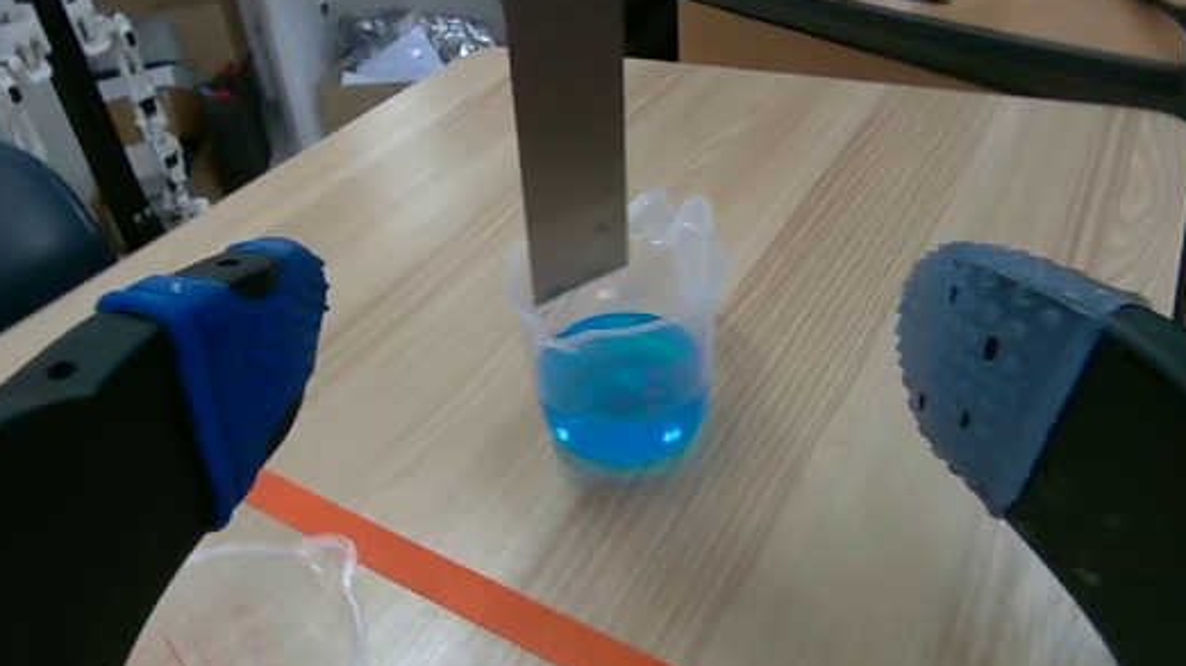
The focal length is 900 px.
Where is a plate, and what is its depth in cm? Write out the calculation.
Pixel: (564, 98)
Endpoints: (512, 94), (623, 82)
Apparent size = √((623 − 512)² + (94 − 82)²) = 112 px
Physical size ≈ 3.9 cm
Distance = focal length × physical size ÷ apparent size = 900 × 3.9 ÷ 112 = 31.3 cm
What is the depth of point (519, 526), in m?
0.378
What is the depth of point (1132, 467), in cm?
8.0
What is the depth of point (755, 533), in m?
0.360
